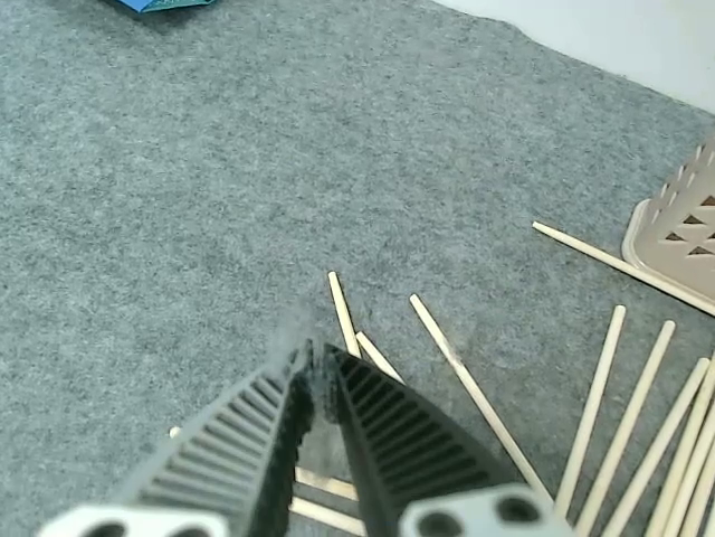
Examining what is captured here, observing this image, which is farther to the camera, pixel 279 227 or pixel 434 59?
pixel 434 59

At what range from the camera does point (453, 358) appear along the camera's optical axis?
26.2 cm

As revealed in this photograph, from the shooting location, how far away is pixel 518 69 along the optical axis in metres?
0.411

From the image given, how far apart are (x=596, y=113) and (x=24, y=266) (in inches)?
15.80

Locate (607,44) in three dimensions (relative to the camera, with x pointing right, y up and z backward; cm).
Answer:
(20.8, 18.7, -41.8)

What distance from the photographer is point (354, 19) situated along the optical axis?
0.418m

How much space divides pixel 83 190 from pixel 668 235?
0.335 m

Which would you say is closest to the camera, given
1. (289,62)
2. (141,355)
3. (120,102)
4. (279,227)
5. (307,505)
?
(307,505)

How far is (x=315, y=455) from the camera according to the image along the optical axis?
22.5 cm

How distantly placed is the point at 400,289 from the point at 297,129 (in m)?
0.136

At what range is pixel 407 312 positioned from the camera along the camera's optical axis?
0.275m

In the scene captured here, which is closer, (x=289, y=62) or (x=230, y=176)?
(x=230, y=176)

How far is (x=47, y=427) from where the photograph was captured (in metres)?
0.221

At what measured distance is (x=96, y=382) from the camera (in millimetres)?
234

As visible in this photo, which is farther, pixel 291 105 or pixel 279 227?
pixel 291 105

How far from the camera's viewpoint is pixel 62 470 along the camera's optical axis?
213 mm

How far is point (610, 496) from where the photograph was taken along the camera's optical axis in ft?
0.779

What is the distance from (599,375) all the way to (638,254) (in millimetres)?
91

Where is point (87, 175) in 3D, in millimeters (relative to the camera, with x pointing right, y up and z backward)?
(-157, 56, -296)

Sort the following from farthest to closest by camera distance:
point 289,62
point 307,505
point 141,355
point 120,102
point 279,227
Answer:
1. point 289,62
2. point 120,102
3. point 279,227
4. point 141,355
5. point 307,505

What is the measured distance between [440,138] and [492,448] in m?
0.210

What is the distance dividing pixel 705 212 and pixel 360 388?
0.243 meters

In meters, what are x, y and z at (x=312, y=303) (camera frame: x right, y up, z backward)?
(-0.024, -0.018, -0.270)
